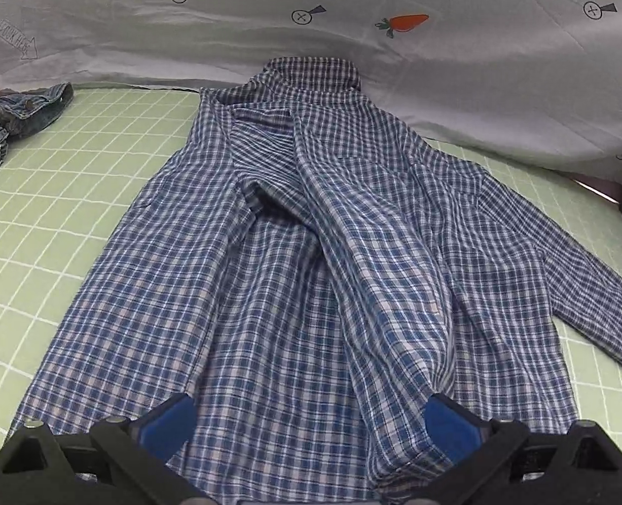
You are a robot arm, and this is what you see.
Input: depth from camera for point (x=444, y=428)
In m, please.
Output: Maybe 0.109 m.
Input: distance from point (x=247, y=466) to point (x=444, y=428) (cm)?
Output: Close to 13.0 cm.
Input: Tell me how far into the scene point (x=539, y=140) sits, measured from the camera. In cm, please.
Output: Roughly 48.7 cm.
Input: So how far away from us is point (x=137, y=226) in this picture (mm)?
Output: Close to 289 mm.
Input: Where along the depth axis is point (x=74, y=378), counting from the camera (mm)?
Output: That's 192 mm.
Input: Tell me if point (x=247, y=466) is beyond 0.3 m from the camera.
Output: no
